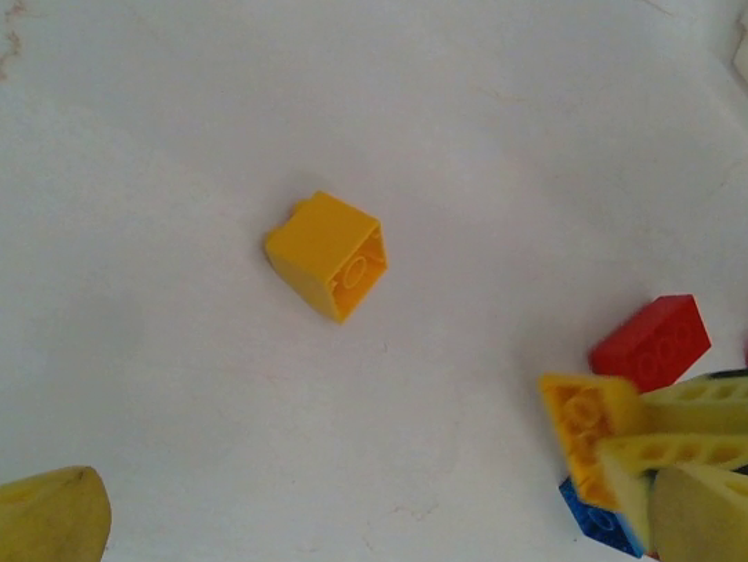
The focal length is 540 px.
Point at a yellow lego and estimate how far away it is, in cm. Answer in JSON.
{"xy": [329, 252], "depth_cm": 18.6}
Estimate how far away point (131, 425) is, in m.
0.181
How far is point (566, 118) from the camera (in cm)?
27.9
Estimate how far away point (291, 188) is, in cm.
21.0
